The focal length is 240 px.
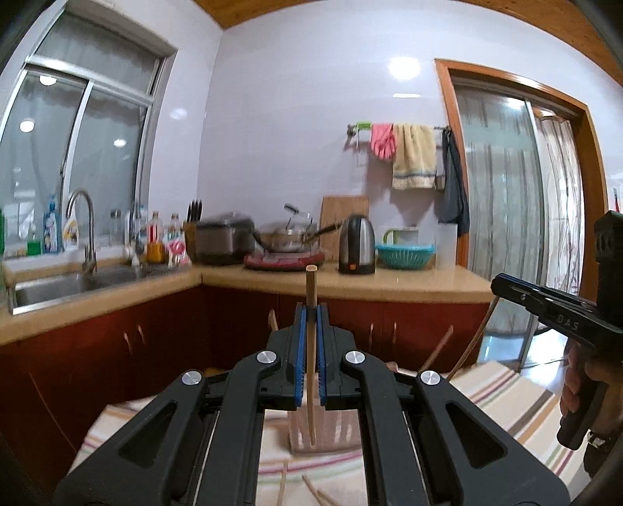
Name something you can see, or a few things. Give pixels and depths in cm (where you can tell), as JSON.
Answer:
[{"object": "striped cloth", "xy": [505, 397]}, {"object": "slotted pink utensil holder", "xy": [330, 432], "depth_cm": 28.5}, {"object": "wooden chopstick", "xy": [311, 350]}]

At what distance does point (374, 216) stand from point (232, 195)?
2.961 ft

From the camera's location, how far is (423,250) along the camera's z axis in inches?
35.90

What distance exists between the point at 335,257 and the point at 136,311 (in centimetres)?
95.6

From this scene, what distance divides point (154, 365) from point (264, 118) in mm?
1484

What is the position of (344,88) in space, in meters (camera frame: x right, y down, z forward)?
(0.193, -0.994, 1.211)

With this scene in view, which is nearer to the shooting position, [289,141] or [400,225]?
[400,225]

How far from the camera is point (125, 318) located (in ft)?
1.773

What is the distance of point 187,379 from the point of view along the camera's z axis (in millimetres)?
61

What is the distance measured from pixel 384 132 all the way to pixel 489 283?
86.1 centimetres

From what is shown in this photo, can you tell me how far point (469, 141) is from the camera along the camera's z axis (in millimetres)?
1233

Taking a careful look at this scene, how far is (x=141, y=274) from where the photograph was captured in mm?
791

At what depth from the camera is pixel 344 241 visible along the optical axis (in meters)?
0.891

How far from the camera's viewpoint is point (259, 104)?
137.9cm

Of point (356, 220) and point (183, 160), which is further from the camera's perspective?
point (183, 160)

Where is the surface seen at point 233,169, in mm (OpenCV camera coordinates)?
(-527, -549, 1473)

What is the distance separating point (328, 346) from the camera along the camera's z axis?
3.34 inches

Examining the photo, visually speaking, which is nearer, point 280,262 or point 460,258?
point 280,262
